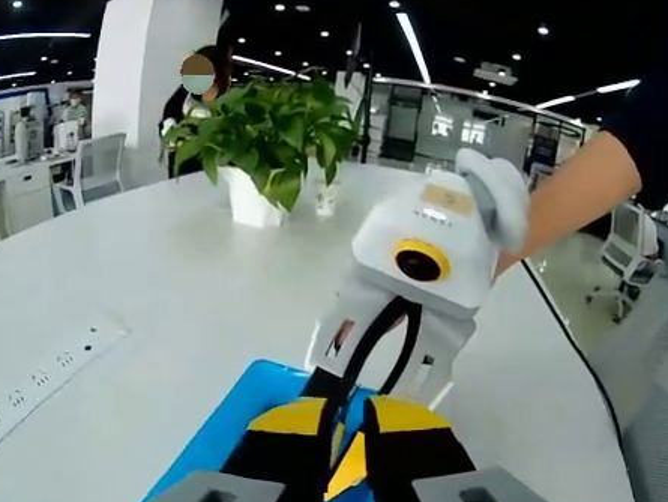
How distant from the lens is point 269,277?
0.473 meters

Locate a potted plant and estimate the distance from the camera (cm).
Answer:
(264, 133), 53.4 cm

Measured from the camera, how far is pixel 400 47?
439.7cm

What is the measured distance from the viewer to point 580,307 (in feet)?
6.778

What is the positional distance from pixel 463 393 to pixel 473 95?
612.8cm

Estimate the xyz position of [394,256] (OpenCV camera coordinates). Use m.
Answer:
(0.028, 0.002, 0.149)

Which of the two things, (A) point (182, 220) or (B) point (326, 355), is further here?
(A) point (182, 220)

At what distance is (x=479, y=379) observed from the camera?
301 millimetres

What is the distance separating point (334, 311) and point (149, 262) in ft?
1.395

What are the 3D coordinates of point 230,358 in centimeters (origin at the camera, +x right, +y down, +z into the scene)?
(-10.9, 11.1, 30.6)

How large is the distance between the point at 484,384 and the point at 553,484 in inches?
5.60

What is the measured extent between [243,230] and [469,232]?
0.572 meters

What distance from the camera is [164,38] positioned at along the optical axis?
226.8 cm

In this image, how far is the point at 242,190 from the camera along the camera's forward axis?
2.096 feet

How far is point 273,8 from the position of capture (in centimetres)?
332.0

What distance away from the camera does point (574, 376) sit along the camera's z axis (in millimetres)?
292

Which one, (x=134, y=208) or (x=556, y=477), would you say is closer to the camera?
(x=556, y=477)

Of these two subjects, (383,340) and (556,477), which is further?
(383,340)
